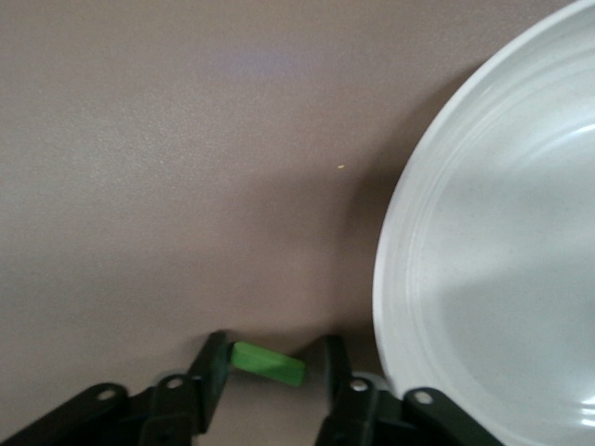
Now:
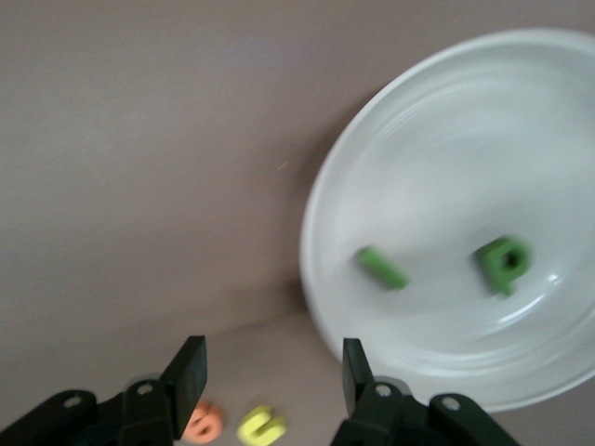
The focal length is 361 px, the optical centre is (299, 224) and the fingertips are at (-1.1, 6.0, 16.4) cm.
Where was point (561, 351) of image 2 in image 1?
out of view
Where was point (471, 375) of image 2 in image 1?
out of view
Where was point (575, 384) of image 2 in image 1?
out of view
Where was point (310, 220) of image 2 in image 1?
[383, 253]
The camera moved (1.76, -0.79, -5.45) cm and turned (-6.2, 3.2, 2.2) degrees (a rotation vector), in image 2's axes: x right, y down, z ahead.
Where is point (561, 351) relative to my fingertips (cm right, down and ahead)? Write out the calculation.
Match in image 1: out of view, so can't triangulate
Depth ≈ 20.9 cm
Right of the camera ≈ 15.4 cm
Down from the camera ≈ 7.5 cm
From the fingertips = (right, down, depth) − fingertips = (15.4, 7.5, 20.9) − (-1.1, 6.0, 16.4) = (16.5, 1.5, 4.5) cm
Between the fingers? no
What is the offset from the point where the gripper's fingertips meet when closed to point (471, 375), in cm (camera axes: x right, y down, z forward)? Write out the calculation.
Match in image 1: out of view, so can't triangulate
Depth ≈ 21.4 cm
Right of the camera ≈ 10.3 cm
Down from the camera ≈ 9.1 cm
From the fingertips = (right, down, depth) − fingertips = (10.3, 9.1, 21.4) − (-1.1, 6.0, 16.4) = (11.4, 3.1, 5.0) cm
Between the fingers? no
